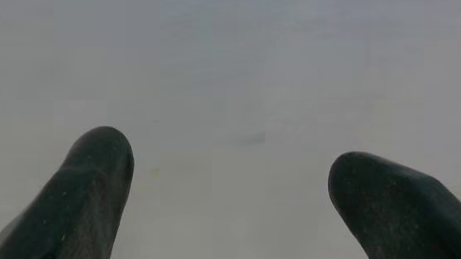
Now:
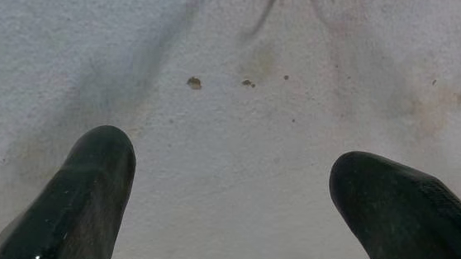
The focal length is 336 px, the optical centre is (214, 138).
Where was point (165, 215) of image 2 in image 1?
[217, 60]
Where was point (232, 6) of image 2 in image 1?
out of view
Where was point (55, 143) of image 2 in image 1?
out of view
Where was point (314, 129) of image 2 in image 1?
[342, 13]
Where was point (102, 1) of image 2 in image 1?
out of view
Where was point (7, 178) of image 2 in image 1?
out of view
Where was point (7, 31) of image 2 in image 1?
out of view
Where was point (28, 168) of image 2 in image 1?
out of view
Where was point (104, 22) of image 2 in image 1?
out of view
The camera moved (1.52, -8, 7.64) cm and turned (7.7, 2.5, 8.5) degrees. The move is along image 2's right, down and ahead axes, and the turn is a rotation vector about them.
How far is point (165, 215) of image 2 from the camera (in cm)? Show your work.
Match in image 1: (217, 60)
Lens distortion: small
Without the rotation = (217, 60) rotated by (-7.7, -2.5, -8.5) degrees = (194, 108)
Parallax in y = 108 - 215 = -107 px
Pixels from centre = 108 - 138 = -30 px
Depth = (focal length × move down - pixels from centre × move ahead) / parallax = (336 × (-8) - (-30) × 7.64) / (-107) = (-2688 - (-229.2)) / (-107) = -2458.8 / (-107) = 23.0 cm
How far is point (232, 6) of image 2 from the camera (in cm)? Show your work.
Match in image 1: out of view, so can't triangulate
Depth ≈ 18.0 cm
